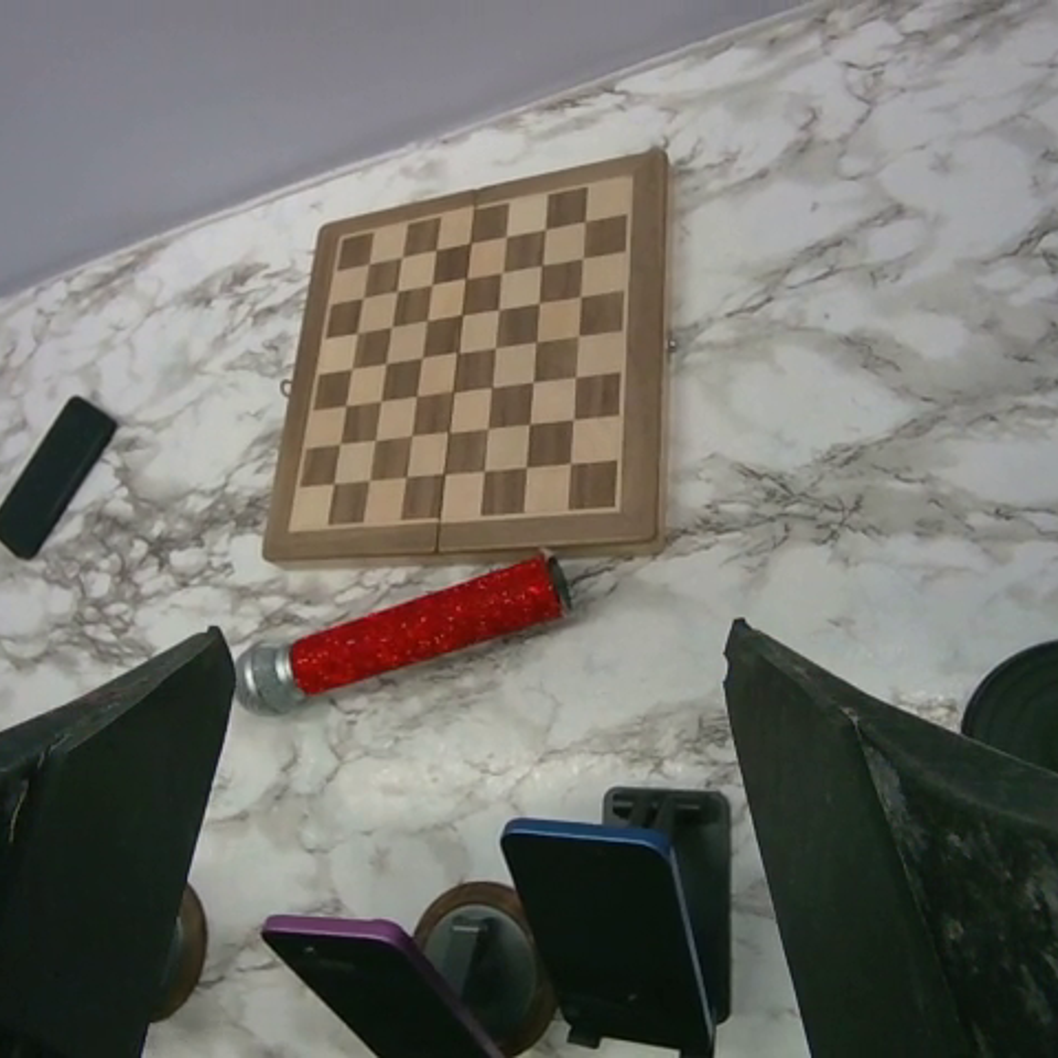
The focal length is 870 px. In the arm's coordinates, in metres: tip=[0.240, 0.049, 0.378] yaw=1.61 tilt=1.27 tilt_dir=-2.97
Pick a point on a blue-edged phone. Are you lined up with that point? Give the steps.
Blue-edged phone: pixel (600, 887)
Where the gripper would land if lowered straight down: (762, 801)
Gap right in the picture ≈ -0.050 m
Gap up in the picture ≈ -0.041 m
Picture right, in the arm's axes = (cos(yaw), sin(yaw)) = (cos(1.61), sin(1.61)) = (-0.039, 0.999)
Picture up, in the arm's axes = (-sin(yaw), cos(yaw)) = (-0.999, -0.039)
Move = gap right × picture right + gap up × picture up = -0.050 × (-0.039, 0.999) + (-0.041) × (-0.999, -0.039) = (0.043, -0.048) m
New position = tip + move = (0.240, 0.049) + (0.043, -0.048) = (0.283, 0.001) m
Distance to move = √(0.043² + (-0.048)²) = 0.064 m
Lined up (within 0.02 m)? 0.064 ≥ 0.02, so no
